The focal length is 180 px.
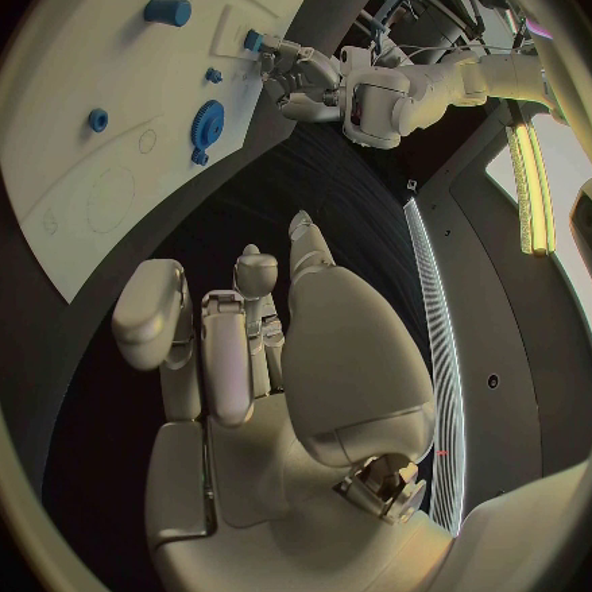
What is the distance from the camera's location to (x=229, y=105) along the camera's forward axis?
0.196 meters

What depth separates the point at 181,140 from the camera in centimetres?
15.9

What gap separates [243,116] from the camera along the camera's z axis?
0.244 meters

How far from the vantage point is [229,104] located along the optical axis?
19.3 cm

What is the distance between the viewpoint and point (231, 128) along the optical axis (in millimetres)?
237

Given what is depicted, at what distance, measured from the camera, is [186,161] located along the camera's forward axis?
18.9 centimetres

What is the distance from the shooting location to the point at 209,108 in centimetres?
15.5

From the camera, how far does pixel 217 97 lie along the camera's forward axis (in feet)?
0.537

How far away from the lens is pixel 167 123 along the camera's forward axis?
0.126m
